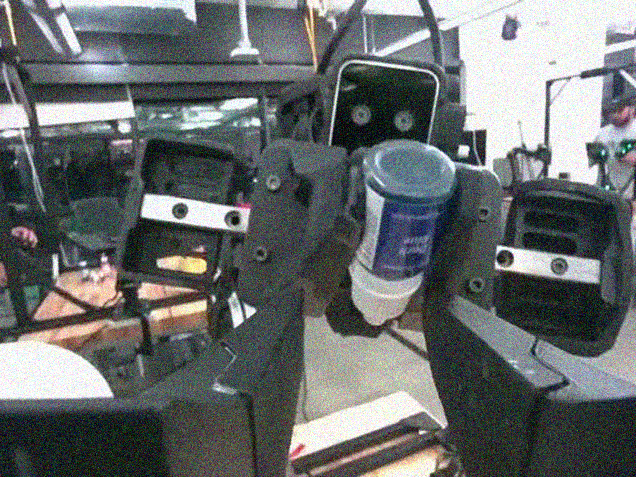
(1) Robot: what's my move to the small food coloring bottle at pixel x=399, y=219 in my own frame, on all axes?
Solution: right: 0.4 cm, up: 2.7 cm, back: 1.0 cm
